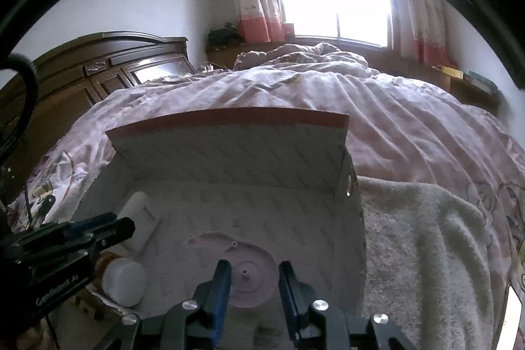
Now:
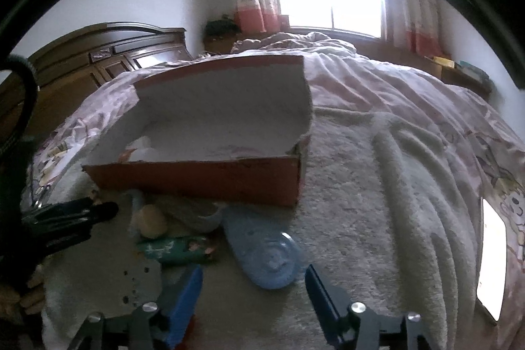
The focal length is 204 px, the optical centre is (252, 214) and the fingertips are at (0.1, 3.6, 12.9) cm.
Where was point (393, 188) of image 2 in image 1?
[431, 323]
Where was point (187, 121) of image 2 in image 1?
[184, 182]
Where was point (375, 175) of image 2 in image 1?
[416, 301]
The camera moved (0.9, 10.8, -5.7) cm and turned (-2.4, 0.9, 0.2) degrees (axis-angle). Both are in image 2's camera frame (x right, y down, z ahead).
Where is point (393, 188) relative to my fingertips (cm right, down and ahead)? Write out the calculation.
In image 1: (431, 323)
Lens distortion: too large to triangulate
Estimated depth ≈ 15.9 cm
Right of the camera ≈ 13.5 cm
Down from the camera ≈ -2.5 cm
Offset = (right, down, depth) − fingertips = (13.5, -2.5, 15.9) − (0.1, 3.6, 12.9) = (13.4, -6.1, 3.0) cm
Between the fingers? no
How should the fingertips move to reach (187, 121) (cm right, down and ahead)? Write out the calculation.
In image 1: (184, 182)
Lens distortion: too large to triangulate
Estimated depth ≈ 28.8 cm
Right of the camera ≈ -10.3 cm
Down from the camera ≈ -14.9 cm
Offset = (right, down, depth) − fingertips = (-10.3, -14.9, 28.8) − (0.1, 3.6, 12.9) = (-10.4, -18.5, 15.9) cm
Between the fingers? no
